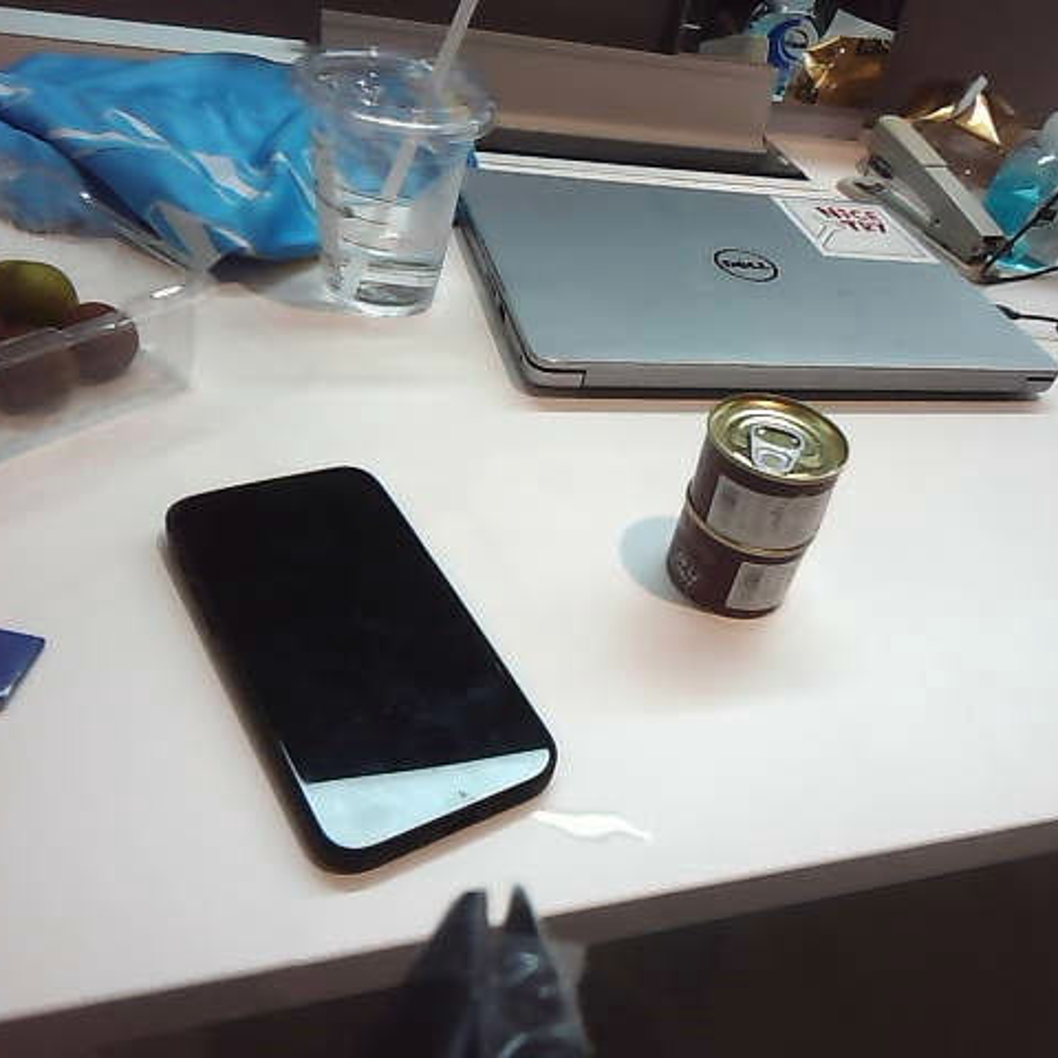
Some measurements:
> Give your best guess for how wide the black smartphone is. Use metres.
About 0.083 m.
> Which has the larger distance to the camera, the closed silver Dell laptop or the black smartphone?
The closed silver Dell laptop.
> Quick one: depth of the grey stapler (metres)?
About 0.746 m.
